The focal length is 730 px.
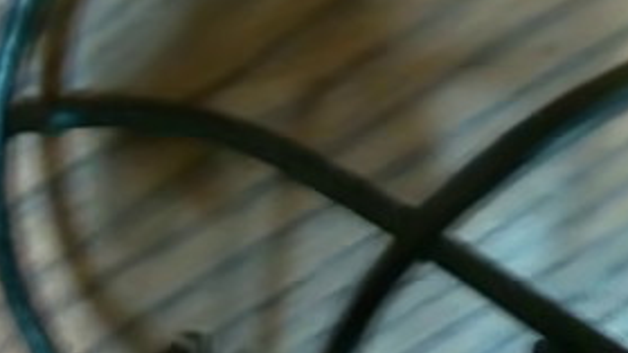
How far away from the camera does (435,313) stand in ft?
0.417

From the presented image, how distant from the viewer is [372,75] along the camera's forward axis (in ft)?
0.360

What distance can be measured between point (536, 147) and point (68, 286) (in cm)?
7.9

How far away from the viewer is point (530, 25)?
0.352 ft

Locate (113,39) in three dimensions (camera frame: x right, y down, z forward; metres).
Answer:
(-0.029, -0.020, 0.107)

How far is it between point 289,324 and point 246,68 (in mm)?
45

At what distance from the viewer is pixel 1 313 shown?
125mm

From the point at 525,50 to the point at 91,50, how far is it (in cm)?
6.5

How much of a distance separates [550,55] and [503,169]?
2.0cm

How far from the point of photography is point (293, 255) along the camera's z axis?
0.122 m

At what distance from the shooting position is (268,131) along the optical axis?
113mm

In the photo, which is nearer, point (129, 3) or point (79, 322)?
point (129, 3)

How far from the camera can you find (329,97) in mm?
111

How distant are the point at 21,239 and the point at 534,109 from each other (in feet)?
0.273

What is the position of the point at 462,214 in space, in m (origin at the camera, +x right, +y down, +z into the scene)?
(0.025, 0.006, 0.120)

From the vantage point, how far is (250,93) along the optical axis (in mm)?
111

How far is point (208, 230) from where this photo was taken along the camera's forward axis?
12.0 cm

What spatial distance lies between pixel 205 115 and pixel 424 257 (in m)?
0.043

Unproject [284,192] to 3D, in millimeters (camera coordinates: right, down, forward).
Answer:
(-4, 2, 117)
